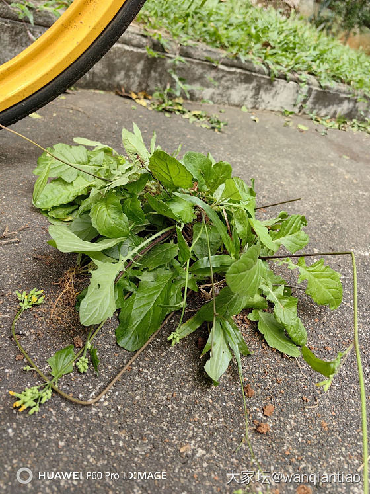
depth at the green serrated leaf @ <143, 313>: 59.3 centimeters
depth at the pile of green leafy plant @ <178, 248>: 62.9 centimeters
the pile of green leafy plant @ <178, 248> tip-to-tip length: 41.3 centimeters
the green serrated leaf @ <143, 313> to the pile of green leafy plant @ <178, 248> straight line: 8.7 centimeters
